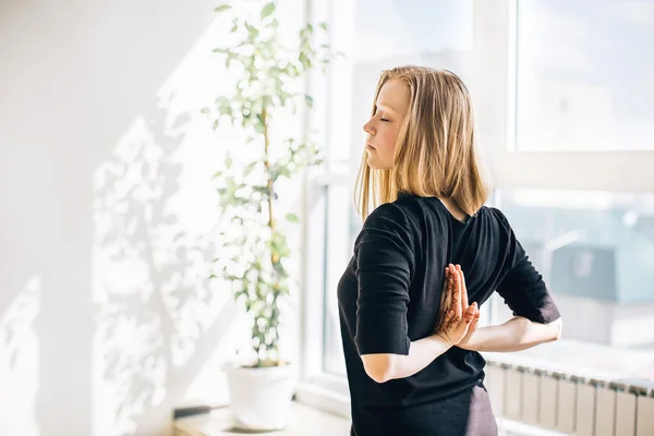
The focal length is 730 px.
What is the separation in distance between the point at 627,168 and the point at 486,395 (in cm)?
85

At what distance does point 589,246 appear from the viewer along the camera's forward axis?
2.17 meters

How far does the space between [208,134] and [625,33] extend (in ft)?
5.00

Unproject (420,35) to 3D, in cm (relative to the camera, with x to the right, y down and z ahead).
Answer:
(34, -67, 270)

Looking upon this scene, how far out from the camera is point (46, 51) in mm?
2418

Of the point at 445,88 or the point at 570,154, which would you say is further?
the point at 570,154

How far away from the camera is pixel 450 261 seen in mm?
1431

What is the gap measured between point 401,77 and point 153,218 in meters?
1.50

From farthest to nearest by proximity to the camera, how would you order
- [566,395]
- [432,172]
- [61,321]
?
[61,321], [566,395], [432,172]

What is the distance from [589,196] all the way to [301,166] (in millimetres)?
1014

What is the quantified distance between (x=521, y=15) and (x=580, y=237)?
73 cm

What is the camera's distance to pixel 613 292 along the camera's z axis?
6.88 feet

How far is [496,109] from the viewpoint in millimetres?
2338

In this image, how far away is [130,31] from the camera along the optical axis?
2.61m

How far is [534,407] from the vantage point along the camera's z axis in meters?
2.16

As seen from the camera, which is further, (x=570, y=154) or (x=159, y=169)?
(x=159, y=169)

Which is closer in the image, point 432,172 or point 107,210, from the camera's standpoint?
point 432,172

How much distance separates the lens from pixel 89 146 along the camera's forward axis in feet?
8.30

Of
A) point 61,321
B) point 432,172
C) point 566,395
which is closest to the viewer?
point 432,172

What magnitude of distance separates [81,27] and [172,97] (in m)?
0.40

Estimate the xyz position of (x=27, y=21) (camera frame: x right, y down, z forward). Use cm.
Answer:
(-97, -64, 237)

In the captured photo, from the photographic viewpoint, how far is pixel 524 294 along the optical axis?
5.22 ft

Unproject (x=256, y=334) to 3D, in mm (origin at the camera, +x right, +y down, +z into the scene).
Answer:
(-255, 421, 2648)
